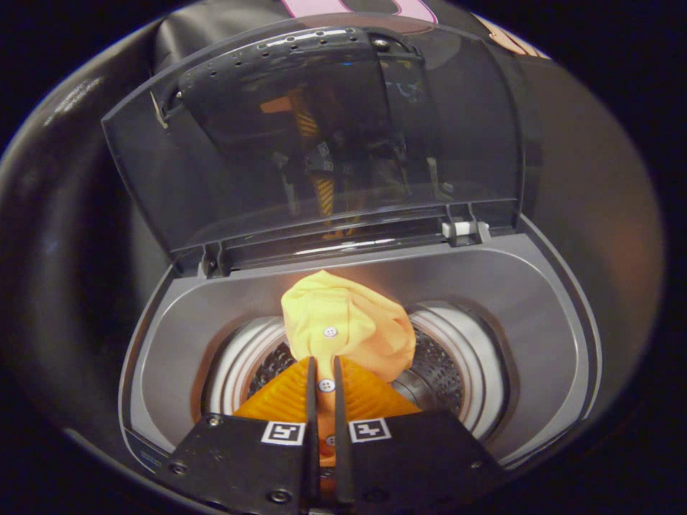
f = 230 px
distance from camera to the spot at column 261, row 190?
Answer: 19.1 centimetres.
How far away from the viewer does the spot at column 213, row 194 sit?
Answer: 19.7 centimetres.
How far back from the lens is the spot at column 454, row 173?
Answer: 16.8 centimetres.
